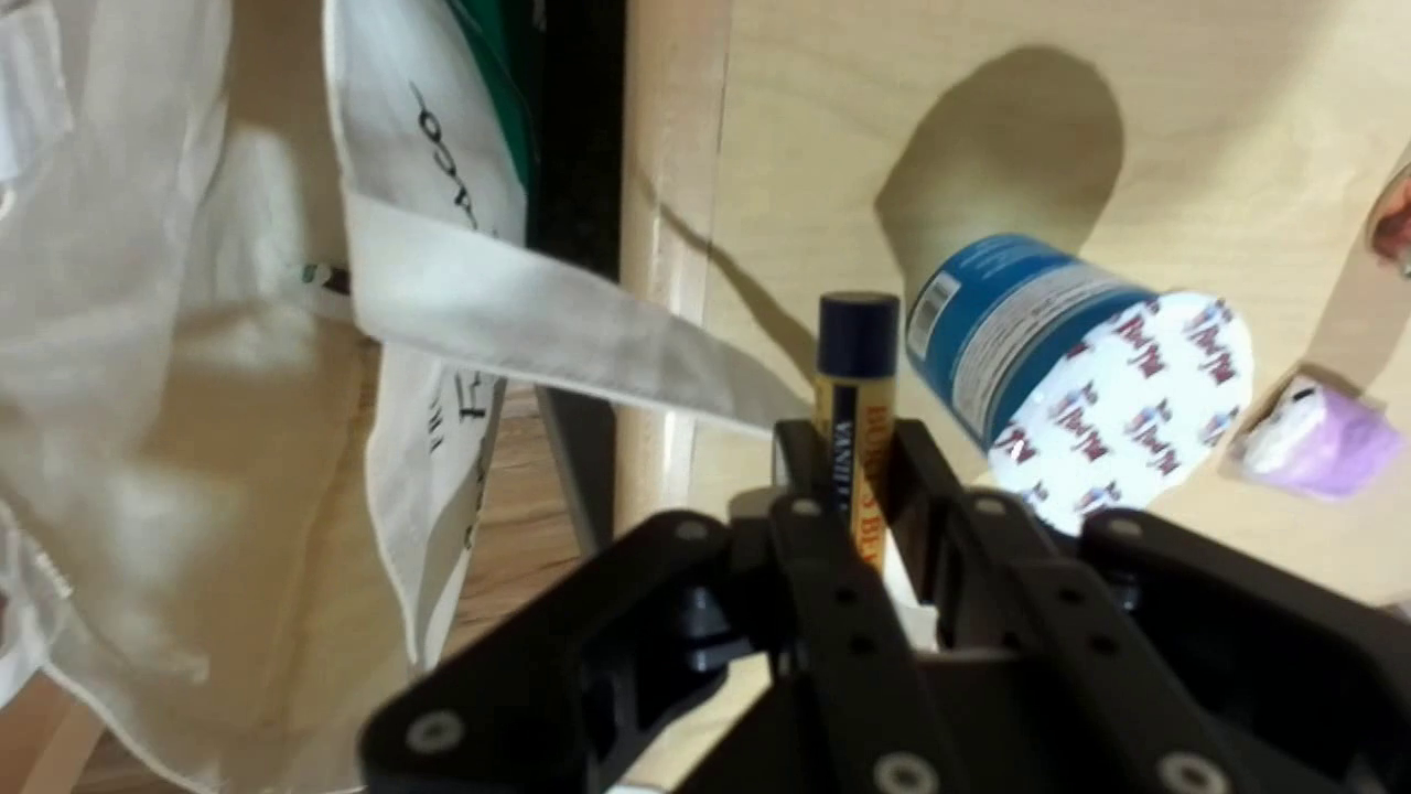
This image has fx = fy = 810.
Question: In terms of the image's left and right, which way does the dark blue cap near x=860, y=315 go to reach the bag near x=251, y=174?
Answer: Left

Question: Is the dark blue cap near x=860, y=315 too wide for gripper fingers that max out at 3 centimeters?
Answer: No

Question: Assuming the bag near x=251, y=174 stays put, should the dark blue cap near x=860, y=315 be carried down or up in the picture to reach it?
Answer: Up

Question: Look at the dark blue cap near x=860, y=315. Is the bag near x=251, y=174 farther from the camera than that, or closer?
Answer: Farther

